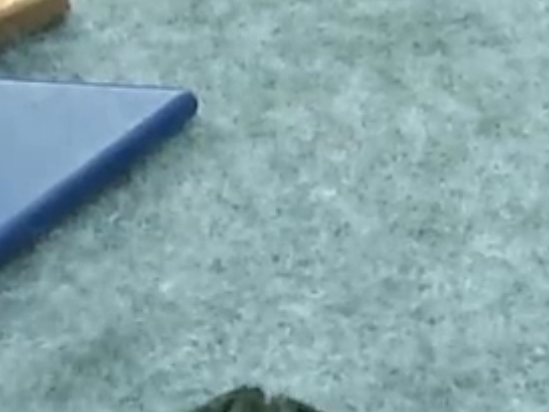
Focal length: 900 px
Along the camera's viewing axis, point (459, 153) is 175 mm out.
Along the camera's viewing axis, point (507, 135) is 177 mm out.
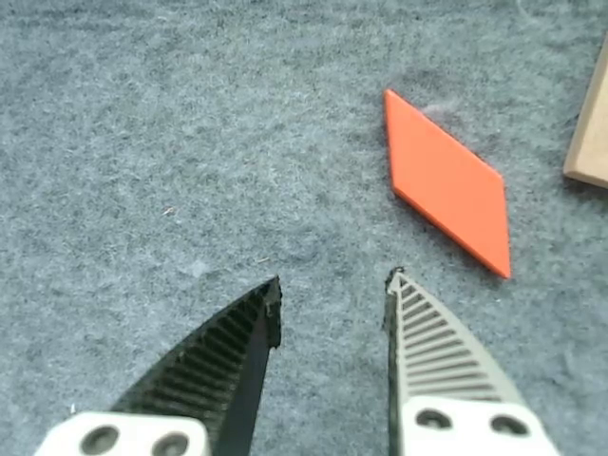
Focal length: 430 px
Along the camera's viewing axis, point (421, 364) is 89 mm out.
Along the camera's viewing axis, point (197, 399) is 84 mm out.
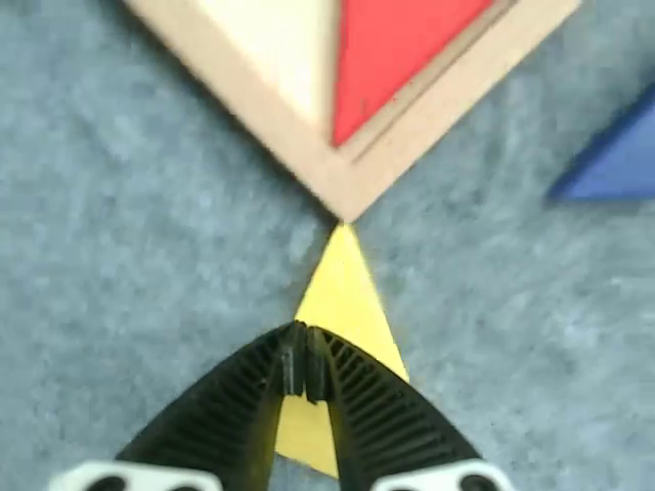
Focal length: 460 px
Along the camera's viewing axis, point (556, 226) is 104 mm out.
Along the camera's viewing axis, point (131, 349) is 119 mm out.
